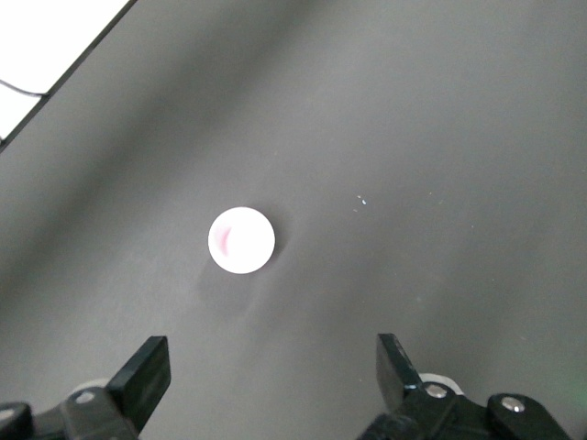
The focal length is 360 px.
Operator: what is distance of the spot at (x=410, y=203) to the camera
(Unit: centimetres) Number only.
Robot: 54.6
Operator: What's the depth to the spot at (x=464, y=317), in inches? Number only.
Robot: 21.3
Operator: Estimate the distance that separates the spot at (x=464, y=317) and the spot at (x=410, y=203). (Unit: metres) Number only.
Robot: 0.194
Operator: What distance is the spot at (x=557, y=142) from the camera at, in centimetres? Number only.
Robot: 60.4
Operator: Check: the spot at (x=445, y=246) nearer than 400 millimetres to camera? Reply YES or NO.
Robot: NO
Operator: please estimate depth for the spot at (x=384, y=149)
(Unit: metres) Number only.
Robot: 0.547
